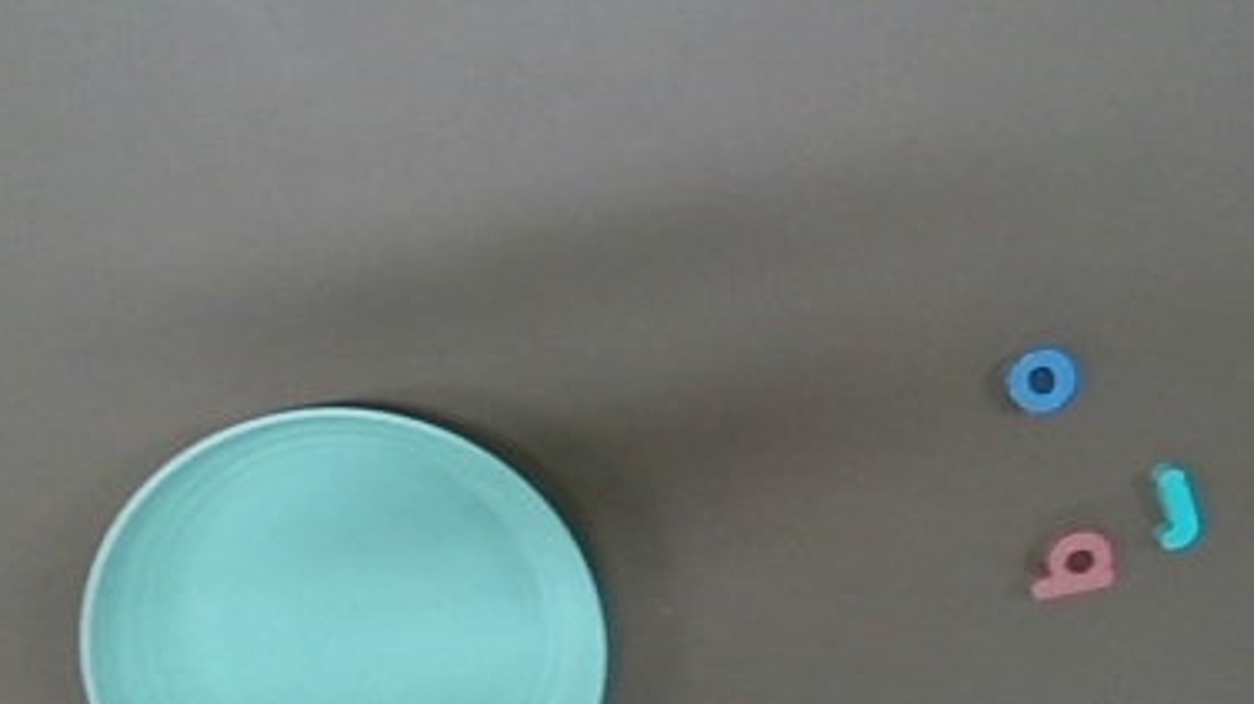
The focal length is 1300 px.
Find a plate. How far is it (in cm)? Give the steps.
Position in the image: (341, 625)
Opposite edges: (81, 647), (605, 647)
Apparent size = 605 - 81 = 524 px
Physical size ≈ 19.8 cm
Distance from the camera = focal length × physical size / apparent size = 1300 × 19.8 / 524 = 49.1 cm
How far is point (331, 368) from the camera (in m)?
0.488
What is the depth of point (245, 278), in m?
0.480
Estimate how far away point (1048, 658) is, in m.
0.517
